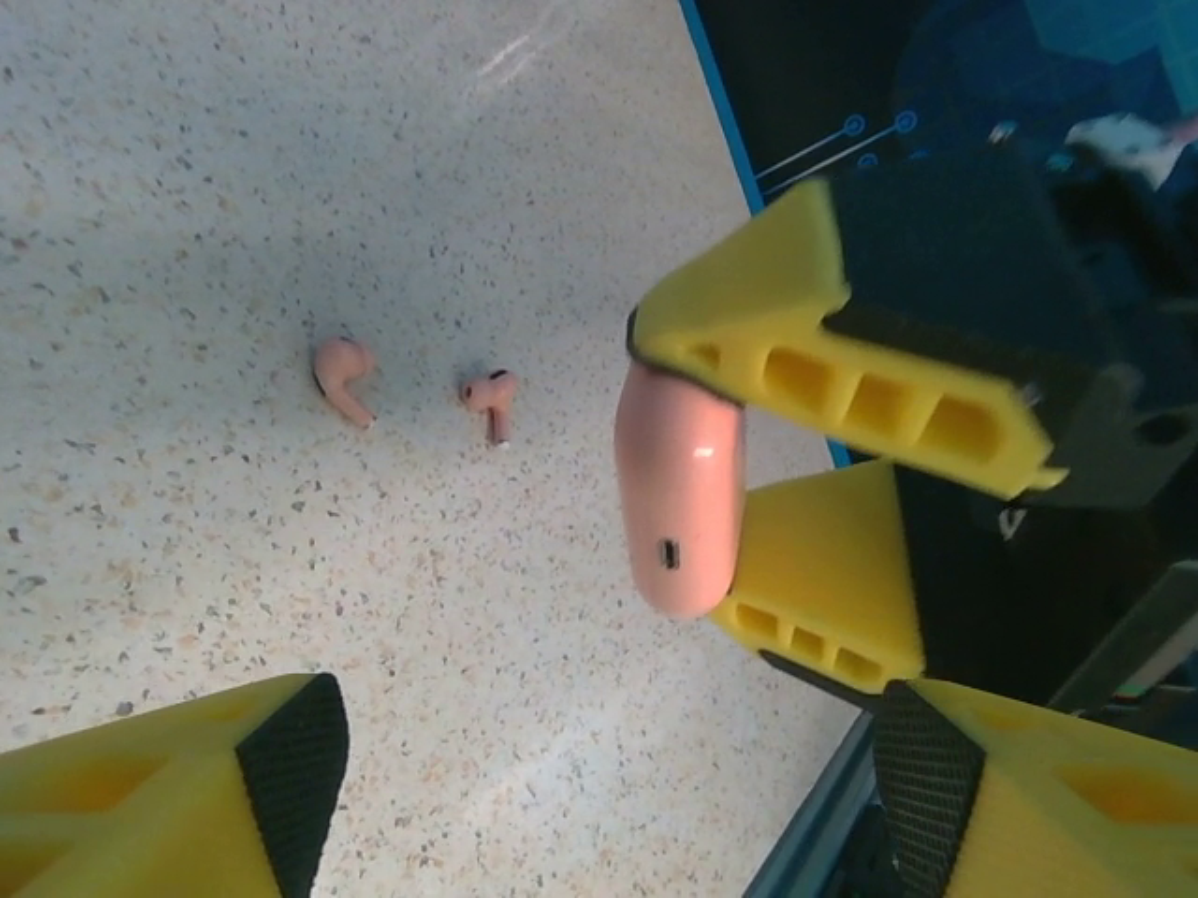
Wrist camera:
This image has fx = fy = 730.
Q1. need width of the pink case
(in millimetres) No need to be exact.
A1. approx. 22 mm

